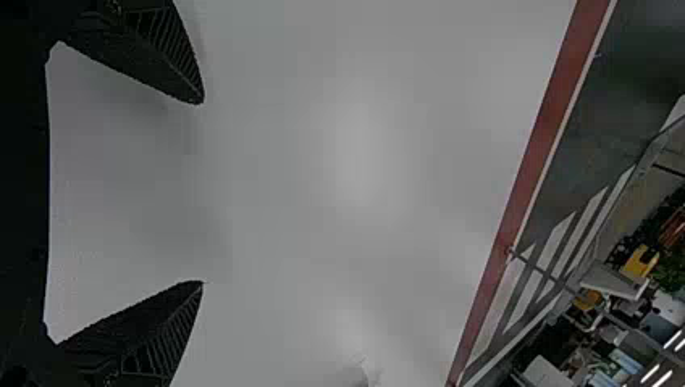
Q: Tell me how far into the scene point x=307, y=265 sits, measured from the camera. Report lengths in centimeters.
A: Approximately 32.4 centimeters
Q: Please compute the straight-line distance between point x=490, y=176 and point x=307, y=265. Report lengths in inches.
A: Approximately 11.3 inches
